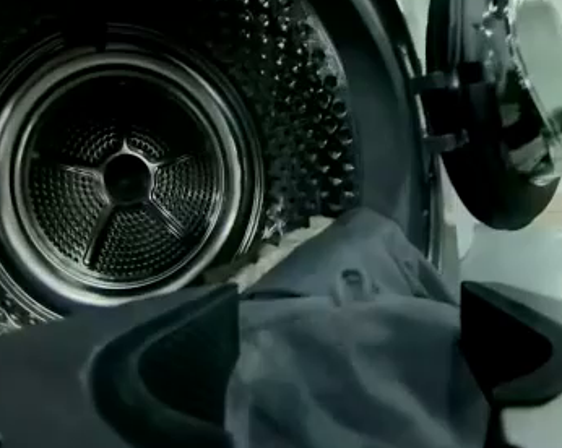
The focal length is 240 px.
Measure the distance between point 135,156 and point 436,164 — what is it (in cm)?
53.2

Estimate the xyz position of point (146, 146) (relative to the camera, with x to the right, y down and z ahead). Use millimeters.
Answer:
(-281, -144, 484)

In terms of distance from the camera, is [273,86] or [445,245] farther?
[273,86]

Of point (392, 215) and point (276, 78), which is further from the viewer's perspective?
point (276, 78)

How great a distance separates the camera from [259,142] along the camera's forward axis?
58.3cm

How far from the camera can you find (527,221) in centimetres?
25.9

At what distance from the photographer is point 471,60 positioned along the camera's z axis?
0.155 meters

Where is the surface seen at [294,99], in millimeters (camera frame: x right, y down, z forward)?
(18, -236, 434)

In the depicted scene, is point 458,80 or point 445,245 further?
point 445,245

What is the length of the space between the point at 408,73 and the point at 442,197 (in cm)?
15.1

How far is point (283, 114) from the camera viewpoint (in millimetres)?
479

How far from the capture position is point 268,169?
589mm

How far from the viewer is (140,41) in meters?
0.397

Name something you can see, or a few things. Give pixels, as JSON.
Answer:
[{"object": "grey cloth", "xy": [354, 403]}]

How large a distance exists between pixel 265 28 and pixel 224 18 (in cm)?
8.2

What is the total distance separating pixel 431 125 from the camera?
0.682ft

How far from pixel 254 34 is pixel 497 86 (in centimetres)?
40.2

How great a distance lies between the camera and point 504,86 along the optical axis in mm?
157
